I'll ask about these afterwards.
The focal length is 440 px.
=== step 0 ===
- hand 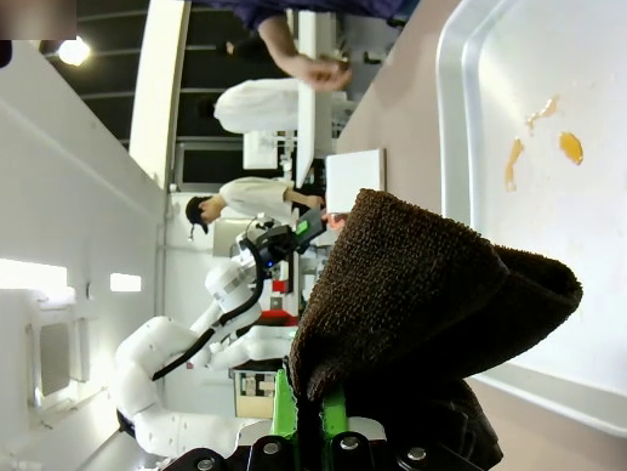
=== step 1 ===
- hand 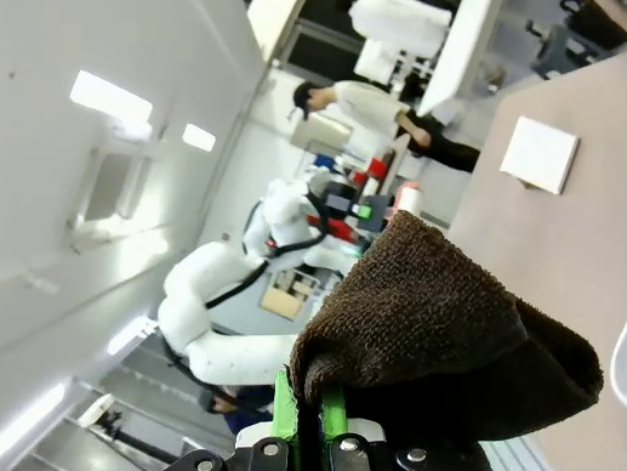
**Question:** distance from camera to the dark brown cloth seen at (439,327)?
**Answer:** ~0.4 feet

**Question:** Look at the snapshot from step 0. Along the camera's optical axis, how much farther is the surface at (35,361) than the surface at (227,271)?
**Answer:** ~4.0 feet

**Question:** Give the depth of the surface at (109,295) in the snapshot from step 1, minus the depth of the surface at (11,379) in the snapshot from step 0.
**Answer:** 4.8 feet

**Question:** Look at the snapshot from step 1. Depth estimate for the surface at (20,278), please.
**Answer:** ~7.1 feet

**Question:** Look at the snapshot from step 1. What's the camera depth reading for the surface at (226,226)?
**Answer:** ~18.6 feet

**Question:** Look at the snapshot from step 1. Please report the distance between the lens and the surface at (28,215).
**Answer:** ~6.8 feet

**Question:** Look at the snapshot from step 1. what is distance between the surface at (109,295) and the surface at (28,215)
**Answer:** ~5.4 feet

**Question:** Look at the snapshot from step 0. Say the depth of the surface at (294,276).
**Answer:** ~7.9 feet

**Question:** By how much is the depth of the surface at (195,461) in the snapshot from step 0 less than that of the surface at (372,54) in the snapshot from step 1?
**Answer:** 14.8 feet

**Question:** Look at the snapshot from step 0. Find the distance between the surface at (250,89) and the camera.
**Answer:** ~12.0 feet

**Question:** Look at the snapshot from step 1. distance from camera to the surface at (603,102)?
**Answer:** ~2.0 feet

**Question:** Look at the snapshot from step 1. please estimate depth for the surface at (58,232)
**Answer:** ~8.0 feet

